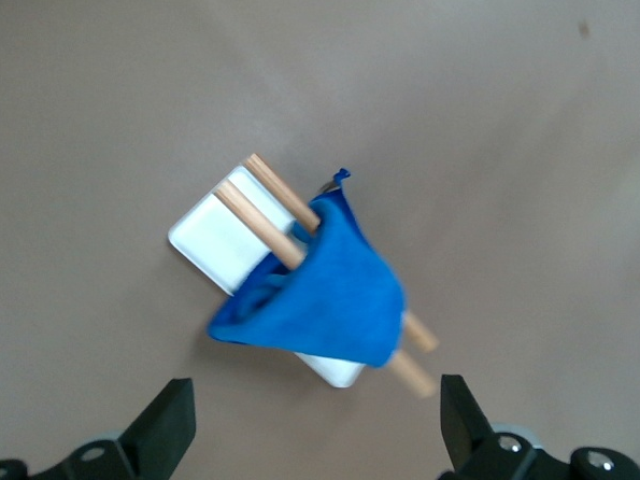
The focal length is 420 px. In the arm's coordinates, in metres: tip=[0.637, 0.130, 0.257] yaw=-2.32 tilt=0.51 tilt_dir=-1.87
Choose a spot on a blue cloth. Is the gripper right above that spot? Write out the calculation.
Blue cloth: at (336, 307)
Where the gripper would land: (230, 334)
Error right in the image: about 0.064 m
Error up in the image: about 0.021 m
Image right, in the arm's axes = (cos(yaw), sin(yaw)) = (cos(-2.32), sin(-2.32)) = (-0.681, -0.732)
Image up, in the arm's axes = (-sin(yaw), cos(yaw)) = (0.732, -0.681)
Move = error right * image right + error up * image up = 0.064 * (-0.681, -0.732) + 0.021 * (0.732, -0.681) = (-0.028, -0.061) m
Target = tip + move = (0.637, 0.130) + (-0.028, -0.061) = (0.609, 0.069) m
Distance to move = sqrt((-0.028)^2 + (-0.061)^2) = 0.067 m
Lined up (within 0.02 m)? 0.067 >= 0.02, so no
